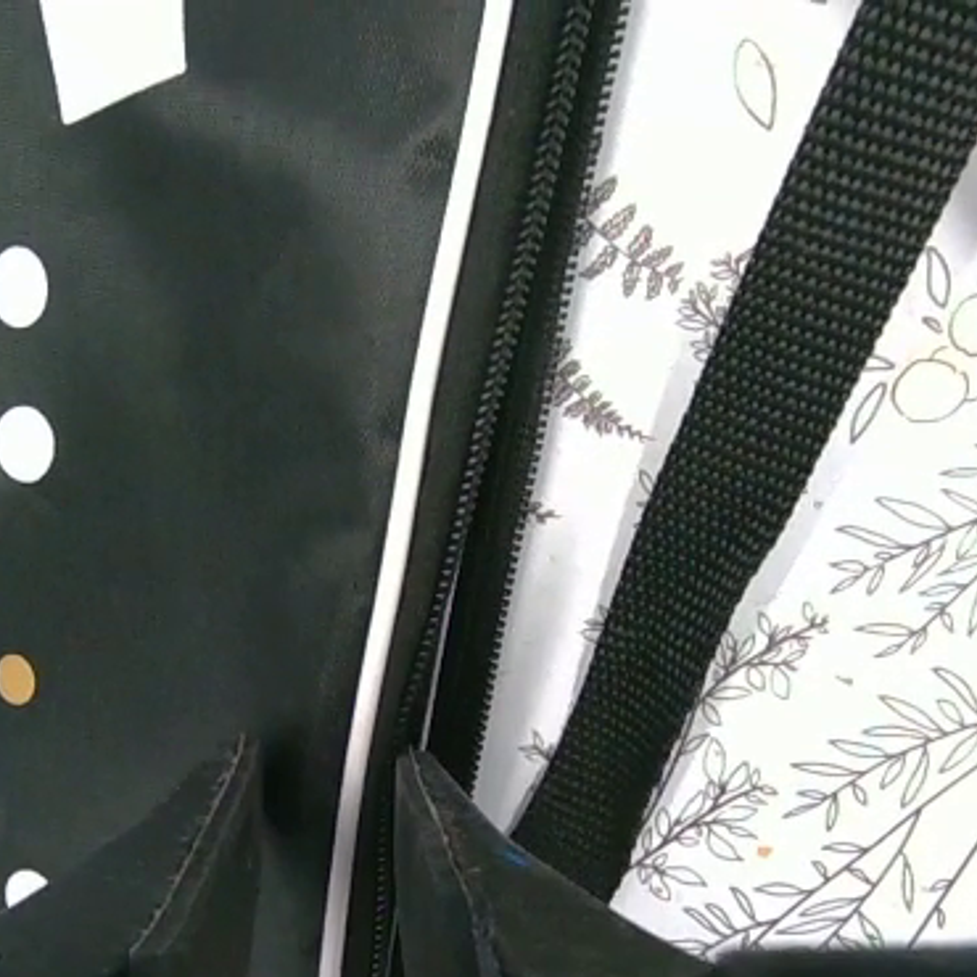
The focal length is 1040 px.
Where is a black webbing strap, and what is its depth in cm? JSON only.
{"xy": [917, 80], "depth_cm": 12.7}
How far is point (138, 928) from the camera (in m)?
0.083
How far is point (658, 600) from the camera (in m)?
0.154
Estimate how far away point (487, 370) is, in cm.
14.8
